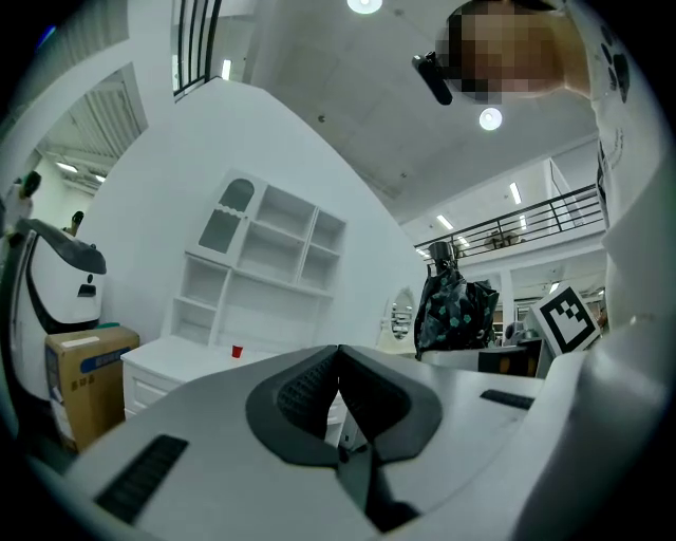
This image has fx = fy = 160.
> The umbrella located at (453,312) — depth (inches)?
5.7in
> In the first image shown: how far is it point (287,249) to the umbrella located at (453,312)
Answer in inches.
52.0in
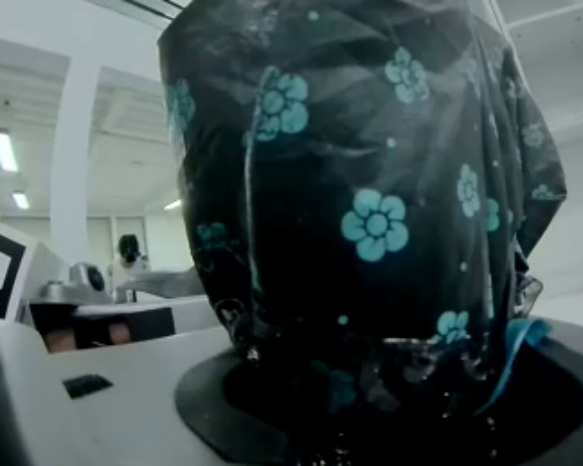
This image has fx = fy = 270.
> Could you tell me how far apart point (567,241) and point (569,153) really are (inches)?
12.0in
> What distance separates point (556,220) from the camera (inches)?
23.7in
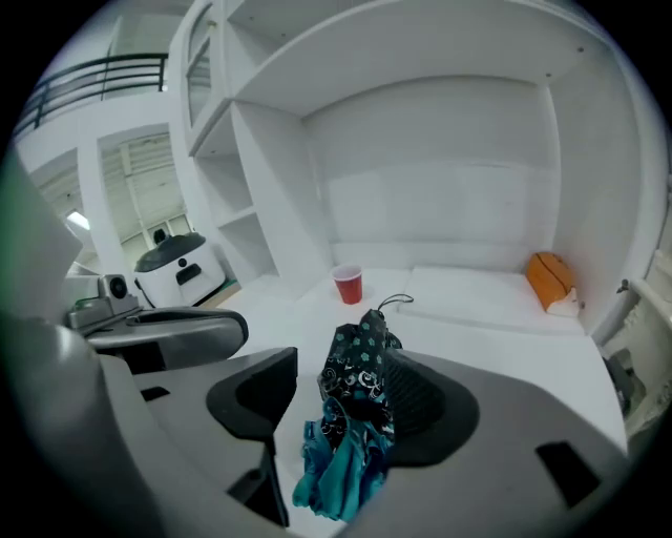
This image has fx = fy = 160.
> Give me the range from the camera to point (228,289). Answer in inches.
32.4in
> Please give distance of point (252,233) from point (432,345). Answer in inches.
26.7in
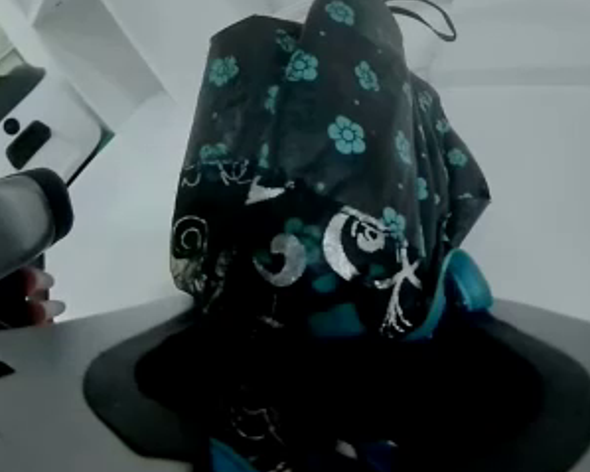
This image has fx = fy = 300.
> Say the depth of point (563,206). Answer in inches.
4.8in
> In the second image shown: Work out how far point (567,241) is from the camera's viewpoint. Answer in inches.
22.9in
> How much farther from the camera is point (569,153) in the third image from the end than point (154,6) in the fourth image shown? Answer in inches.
10.6in
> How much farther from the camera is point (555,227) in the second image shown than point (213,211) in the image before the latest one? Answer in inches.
5.9in
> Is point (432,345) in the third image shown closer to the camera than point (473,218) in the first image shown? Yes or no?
yes
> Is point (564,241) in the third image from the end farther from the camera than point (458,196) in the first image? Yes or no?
no
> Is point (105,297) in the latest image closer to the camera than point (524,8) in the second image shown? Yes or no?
yes
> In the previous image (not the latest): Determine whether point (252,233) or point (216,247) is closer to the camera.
point (252,233)
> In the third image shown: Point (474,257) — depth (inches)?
14.5in
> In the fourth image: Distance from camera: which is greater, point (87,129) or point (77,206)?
point (87,129)
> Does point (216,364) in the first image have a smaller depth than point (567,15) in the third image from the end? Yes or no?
no
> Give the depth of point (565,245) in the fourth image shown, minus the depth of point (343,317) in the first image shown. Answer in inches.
-53.5in
